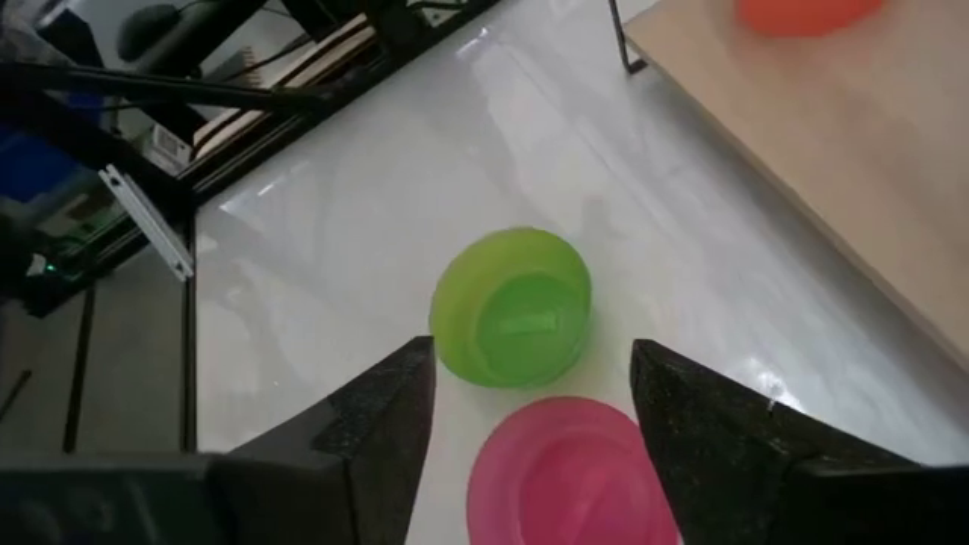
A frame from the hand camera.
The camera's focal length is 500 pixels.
Viewing the camera frame through a mirror by mistake, on which side of the gripper would the wood plank at pixel (839, 108) seem to be, right or left? Left.
If the gripper is at the image centre, which way, left or right, must it move in the image to get away from the wood plank at pixel (839, 108)? Left.
